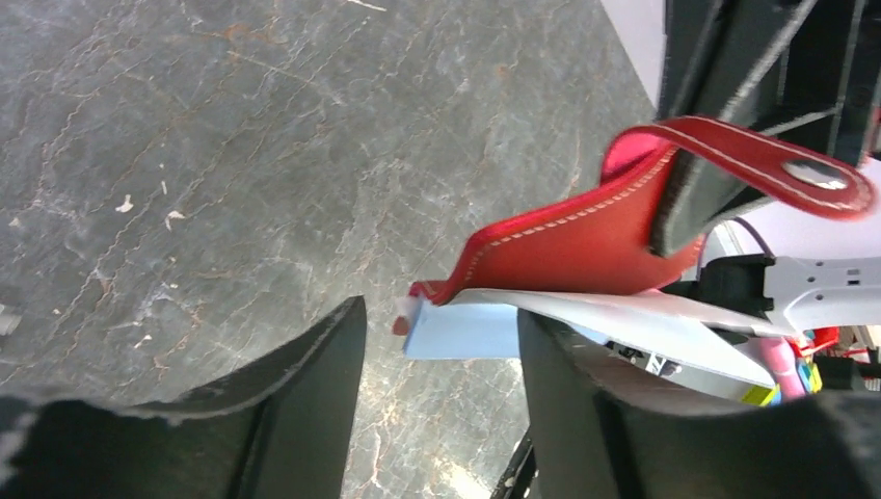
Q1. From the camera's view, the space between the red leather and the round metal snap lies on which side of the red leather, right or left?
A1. Right.

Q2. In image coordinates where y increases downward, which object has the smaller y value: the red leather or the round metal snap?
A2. The round metal snap.

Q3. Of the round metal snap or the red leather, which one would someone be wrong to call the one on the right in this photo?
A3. The red leather.

